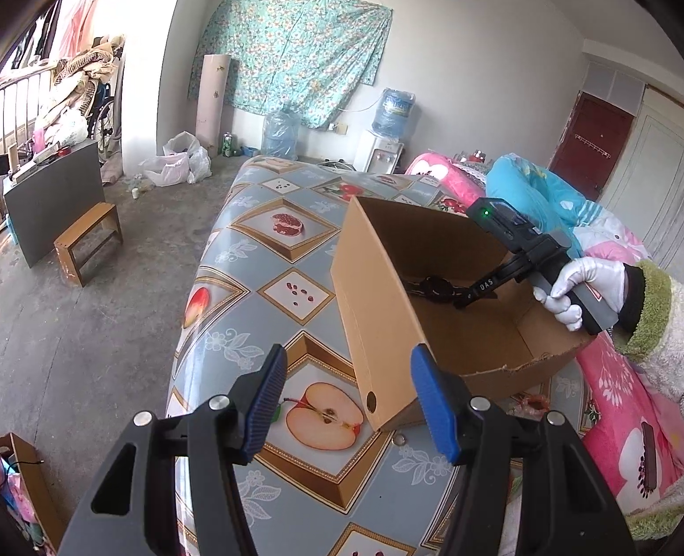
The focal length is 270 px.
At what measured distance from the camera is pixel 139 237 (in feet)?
3.085

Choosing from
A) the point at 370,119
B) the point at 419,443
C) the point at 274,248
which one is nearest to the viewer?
the point at 419,443

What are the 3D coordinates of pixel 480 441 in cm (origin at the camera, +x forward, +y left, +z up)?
(5.7, -3.8, -4.4)

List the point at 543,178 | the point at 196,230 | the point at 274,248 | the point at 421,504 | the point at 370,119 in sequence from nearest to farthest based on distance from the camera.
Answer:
the point at 421,504 < the point at 274,248 < the point at 543,178 < the point at 196,230 < the point at 370,119

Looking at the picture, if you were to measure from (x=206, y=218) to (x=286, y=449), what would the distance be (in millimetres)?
1216

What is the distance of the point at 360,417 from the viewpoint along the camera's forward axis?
0.729 feet

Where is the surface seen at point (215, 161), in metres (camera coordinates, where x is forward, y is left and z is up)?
(1.654, 0.893, 0.828)

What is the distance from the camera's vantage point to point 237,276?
0.303m

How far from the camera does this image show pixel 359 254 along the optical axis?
26.3cm

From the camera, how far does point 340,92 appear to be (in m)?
1.712

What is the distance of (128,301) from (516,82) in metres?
3.169

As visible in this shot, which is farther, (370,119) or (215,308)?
(370,119)

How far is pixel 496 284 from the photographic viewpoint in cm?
28.6

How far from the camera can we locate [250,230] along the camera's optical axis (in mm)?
375

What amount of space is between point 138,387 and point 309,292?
2.074ft

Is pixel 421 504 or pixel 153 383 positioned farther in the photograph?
pixel 153 383

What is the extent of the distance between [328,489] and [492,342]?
0.936 feet

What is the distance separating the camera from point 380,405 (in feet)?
0.652

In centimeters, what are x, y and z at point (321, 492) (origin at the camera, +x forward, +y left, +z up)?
(16.2, 1.7, -16.5)

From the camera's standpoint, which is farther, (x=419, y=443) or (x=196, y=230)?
(x=196, y=230)

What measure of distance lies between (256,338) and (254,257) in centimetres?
12.2

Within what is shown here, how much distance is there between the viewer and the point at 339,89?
5.588ft

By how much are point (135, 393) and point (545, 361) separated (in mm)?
853
